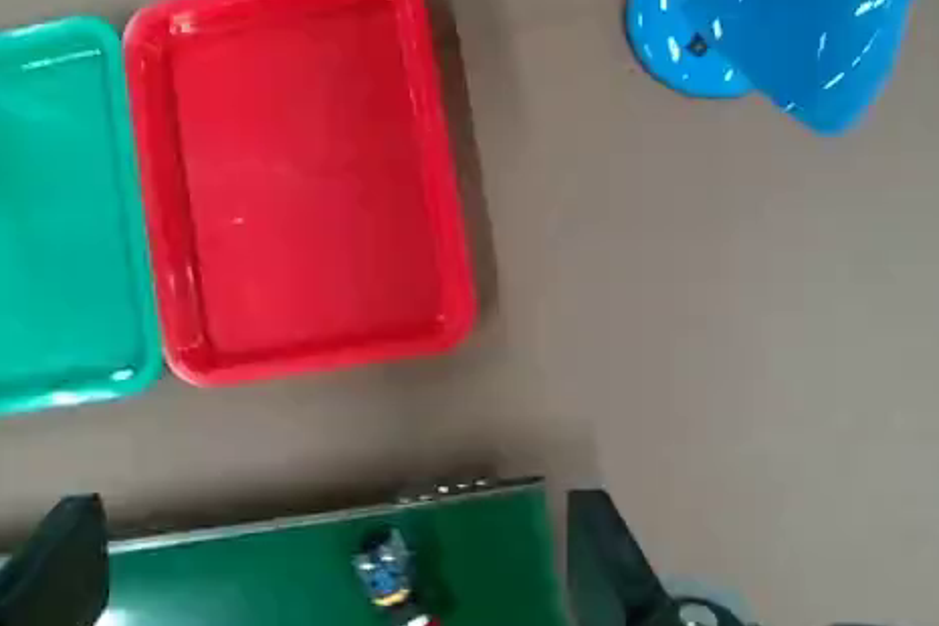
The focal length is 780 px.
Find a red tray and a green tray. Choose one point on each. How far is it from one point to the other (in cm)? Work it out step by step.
Red tray: pixel (299, 192), depth: about 67.8 cm
Green tray: pixel (1, 198), depth: about 71.1 cm
Gap in the image plane: about 27.7 cm
Depth gap = 71.1 - 67.8 = 3.3 cm
Distance = sqrt(gap in the image plane^2 + depth gap^2) = sqrt(27.7^2 + 3.3^2) = 27.9 cm
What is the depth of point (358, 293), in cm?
66.7
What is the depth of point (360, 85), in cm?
67.7
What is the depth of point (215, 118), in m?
0.691
